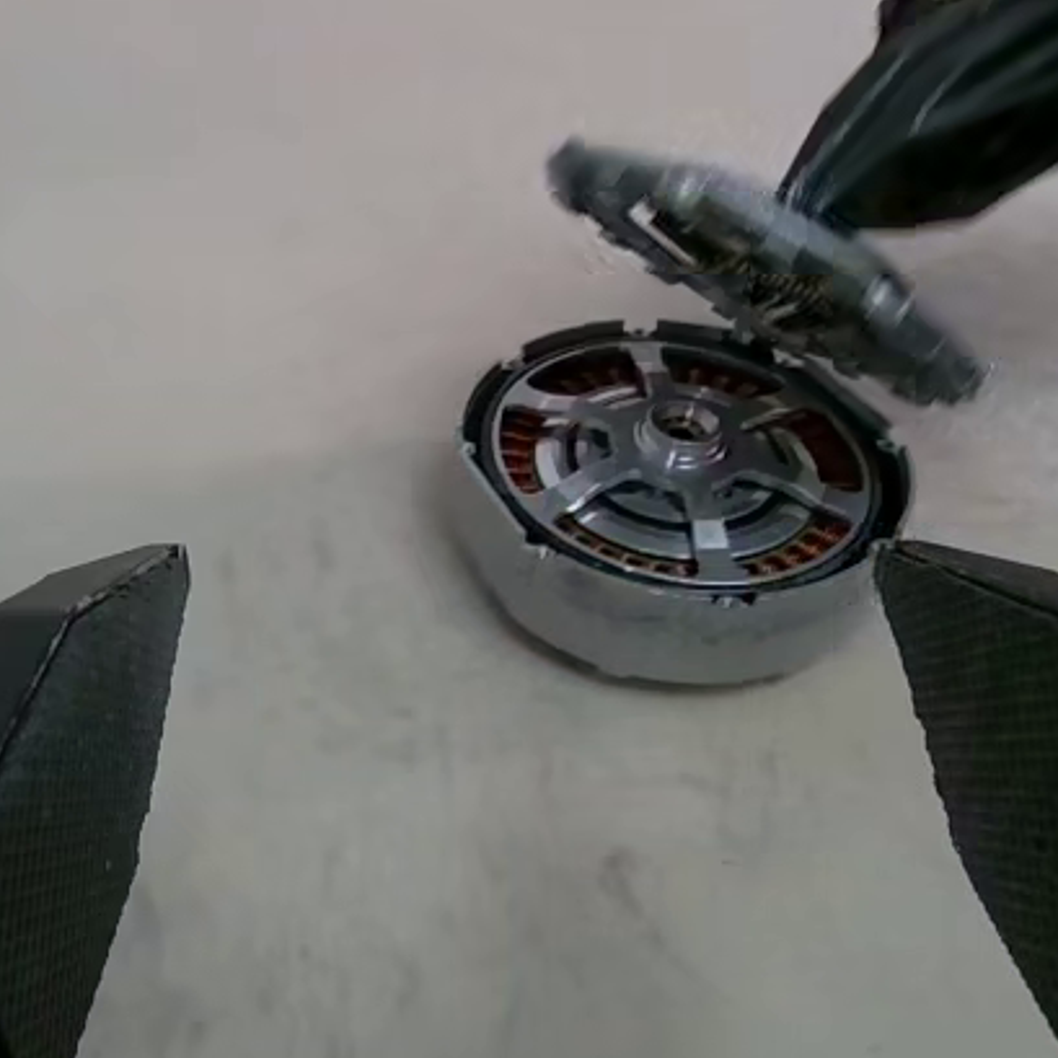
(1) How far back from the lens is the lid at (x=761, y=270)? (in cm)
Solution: Approx. 16.4 cm
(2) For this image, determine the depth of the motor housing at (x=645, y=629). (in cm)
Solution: Approx. 16.5 cm
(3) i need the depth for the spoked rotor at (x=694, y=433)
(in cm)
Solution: Approx. 19.0 cm
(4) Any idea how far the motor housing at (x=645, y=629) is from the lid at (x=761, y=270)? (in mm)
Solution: Approx. 61 mm
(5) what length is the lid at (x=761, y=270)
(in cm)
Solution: Approx. 8.2 cm
